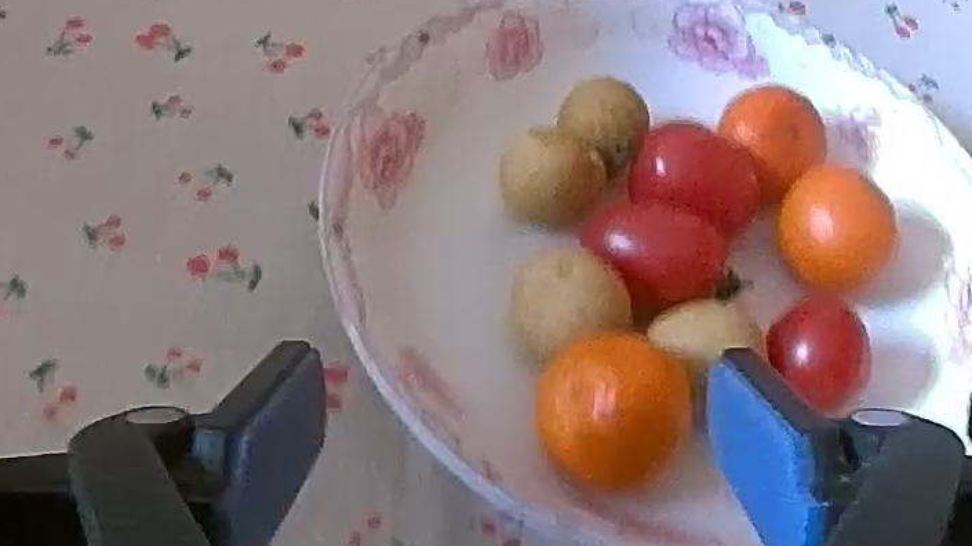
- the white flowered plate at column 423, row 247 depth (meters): 0.253
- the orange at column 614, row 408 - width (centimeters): 3.3
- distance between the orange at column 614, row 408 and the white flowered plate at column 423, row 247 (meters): 0.070
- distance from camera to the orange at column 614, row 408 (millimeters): 206
